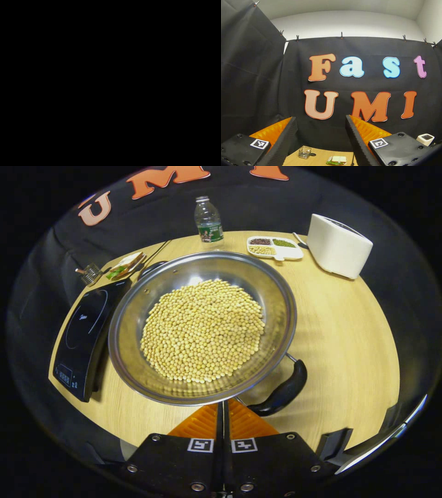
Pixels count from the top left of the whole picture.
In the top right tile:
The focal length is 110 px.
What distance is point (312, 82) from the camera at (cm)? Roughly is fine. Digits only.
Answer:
86
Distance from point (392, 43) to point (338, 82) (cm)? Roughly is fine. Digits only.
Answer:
68
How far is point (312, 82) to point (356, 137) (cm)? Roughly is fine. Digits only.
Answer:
79
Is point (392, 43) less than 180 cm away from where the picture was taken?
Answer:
Yes
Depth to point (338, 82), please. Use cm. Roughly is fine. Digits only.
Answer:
82
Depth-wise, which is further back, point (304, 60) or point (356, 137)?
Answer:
point (304, 60)
